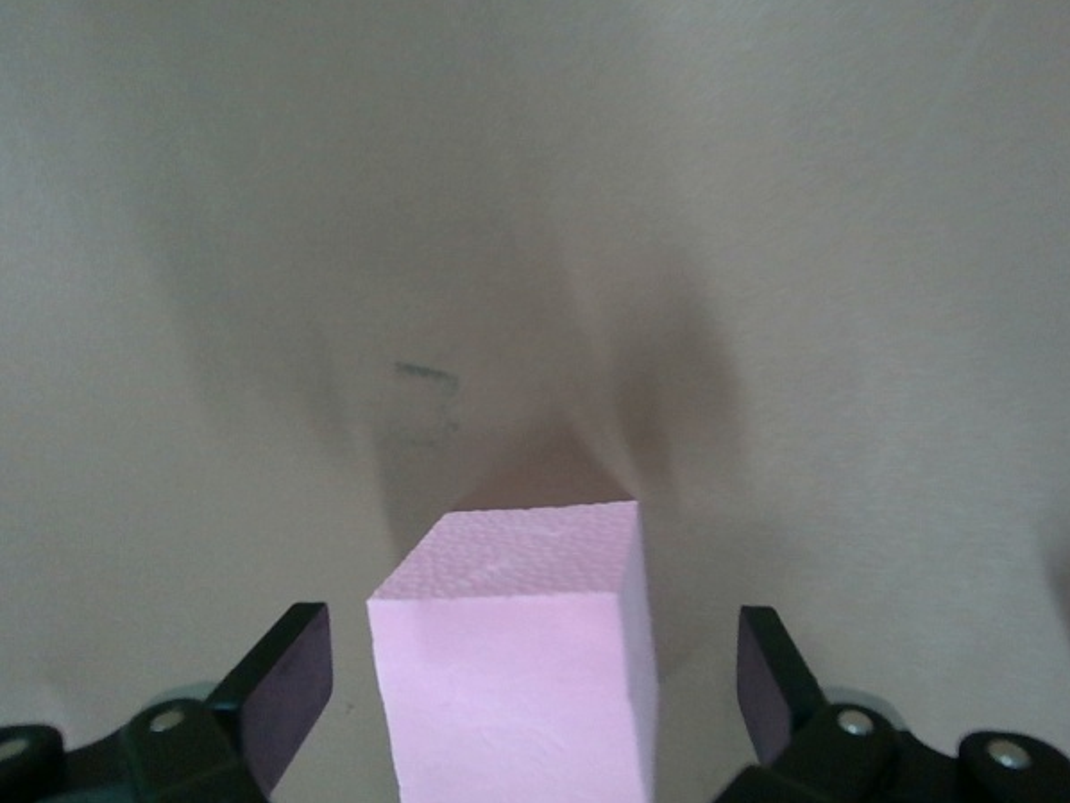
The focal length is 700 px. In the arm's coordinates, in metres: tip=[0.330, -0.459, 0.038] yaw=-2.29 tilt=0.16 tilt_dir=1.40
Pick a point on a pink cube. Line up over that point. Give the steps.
Pink cube: pixel (519, 662)
Spot straight below the gripper: (534, 645)
Error right in the picture ≈ 0.000 m
Error up in the picture ≈ 0.006 m, after correcting for the viewing angle (in raw pixels, the point is below the landing spot)
Picture right, in the arm's axes = (cos(yaw), sin(yaw)) = (cos(-2.29), sin(-2.29)) = (-0.659, -0.752)
Picture up, in the arm's axes = (-sin(yaw), cos(yaw)) = (0.752, -0.659)
Move = error right * picture right + error up * picture up = 0.000 * (-0.659, -0.752) + 0.006 * (0.752, -0.659) = (0.005, -0.004) m
Target = tip + move = (0.330, -0.459) + (0.005, -0.004) = (0.335, -0.463) m
Distance to move = sqrt(0.005^2 + (-0.004)^2) = 0.006 m
Lined up before the move (within 0.02 m)? 0.006 < 0.02, so yes
